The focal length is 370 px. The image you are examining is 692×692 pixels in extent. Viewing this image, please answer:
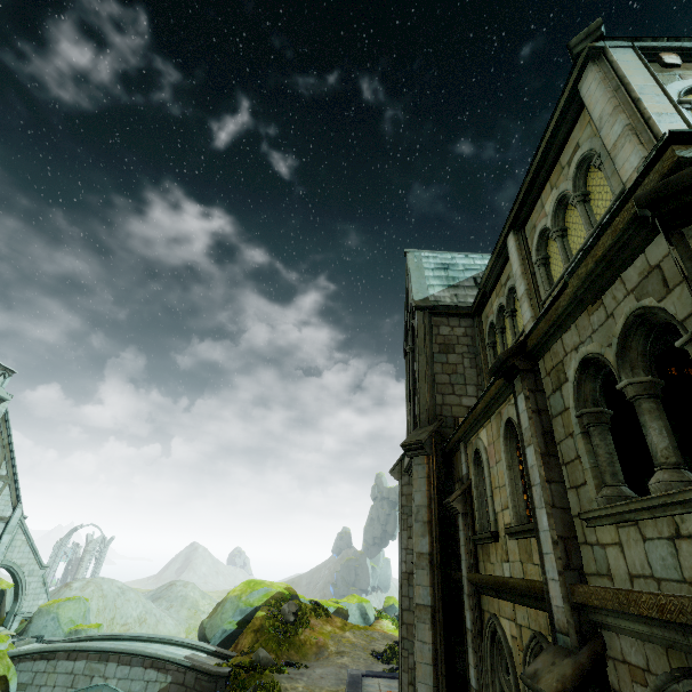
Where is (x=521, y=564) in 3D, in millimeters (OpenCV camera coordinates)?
(3116, 3875, 6422)

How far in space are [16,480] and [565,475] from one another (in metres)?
34.0

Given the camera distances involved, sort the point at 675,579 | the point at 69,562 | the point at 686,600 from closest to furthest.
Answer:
the point at 686,600
the point at 675,579
the point at 69,562

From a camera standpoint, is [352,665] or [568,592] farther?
[352,665]

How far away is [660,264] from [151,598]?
79.4m

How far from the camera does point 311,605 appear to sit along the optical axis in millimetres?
27224

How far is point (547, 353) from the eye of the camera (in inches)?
226

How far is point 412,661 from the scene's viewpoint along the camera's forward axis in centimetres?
1188

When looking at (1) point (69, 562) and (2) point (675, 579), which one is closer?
(2) point (675, 579)

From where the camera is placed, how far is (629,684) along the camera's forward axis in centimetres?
370

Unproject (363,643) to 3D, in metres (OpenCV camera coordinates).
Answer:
(1.21, 19.69, 24.23)

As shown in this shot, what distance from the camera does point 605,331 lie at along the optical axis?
435 centimetres

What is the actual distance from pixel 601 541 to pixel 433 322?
10885 mm

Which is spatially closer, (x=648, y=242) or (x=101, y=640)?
(x=648, y=242)

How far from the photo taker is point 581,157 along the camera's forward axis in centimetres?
755

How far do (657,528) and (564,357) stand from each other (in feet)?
7.87

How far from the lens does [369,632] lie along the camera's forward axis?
2653 cm

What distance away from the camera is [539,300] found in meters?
9.04

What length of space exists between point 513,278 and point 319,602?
28090mm

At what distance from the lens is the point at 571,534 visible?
4.74 meters

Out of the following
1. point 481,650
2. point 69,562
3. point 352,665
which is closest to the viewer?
point 481,650

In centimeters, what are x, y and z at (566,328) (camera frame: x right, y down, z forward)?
(318, -25, 519)

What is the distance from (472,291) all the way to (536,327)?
10714 mm
